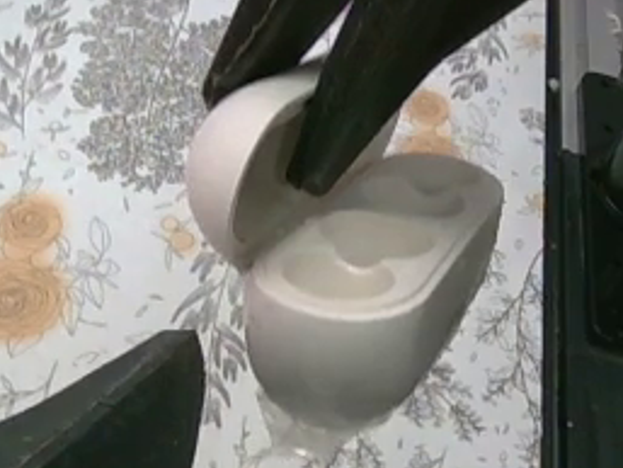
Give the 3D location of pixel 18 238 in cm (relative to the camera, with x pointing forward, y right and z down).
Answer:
(44.0, -12.8, 0.2)

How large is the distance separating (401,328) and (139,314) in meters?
0.316

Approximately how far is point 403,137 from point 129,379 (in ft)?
1.336

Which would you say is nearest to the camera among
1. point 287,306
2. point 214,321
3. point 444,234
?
point 287,306

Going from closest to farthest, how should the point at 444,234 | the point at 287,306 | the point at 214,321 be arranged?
the point at 287,306 → the point at 444,234 → the point at 214,321

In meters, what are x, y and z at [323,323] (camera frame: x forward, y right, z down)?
(0.117, 0.002, 0.011)

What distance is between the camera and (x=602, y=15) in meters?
0.620

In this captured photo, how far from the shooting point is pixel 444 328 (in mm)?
134

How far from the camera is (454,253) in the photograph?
134 mm

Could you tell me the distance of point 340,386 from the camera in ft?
0.395

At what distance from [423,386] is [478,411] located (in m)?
0.027

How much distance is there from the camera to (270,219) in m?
0.133

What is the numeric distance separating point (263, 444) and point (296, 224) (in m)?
0.268

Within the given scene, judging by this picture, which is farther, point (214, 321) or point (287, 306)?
point (214, 321)

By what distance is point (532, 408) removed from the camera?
41.9 centimetres

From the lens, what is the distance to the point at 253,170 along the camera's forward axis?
4.89 inches

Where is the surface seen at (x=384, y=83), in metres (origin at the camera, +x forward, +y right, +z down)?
(0.130, 0.010, -0.020)

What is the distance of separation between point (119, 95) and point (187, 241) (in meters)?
0.100

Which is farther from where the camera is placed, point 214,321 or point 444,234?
point 214,321

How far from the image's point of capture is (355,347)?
0.387 feet

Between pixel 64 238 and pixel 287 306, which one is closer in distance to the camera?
pixel 287 306

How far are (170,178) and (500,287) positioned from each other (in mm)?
170

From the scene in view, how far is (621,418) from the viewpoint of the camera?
42.4 centimetres
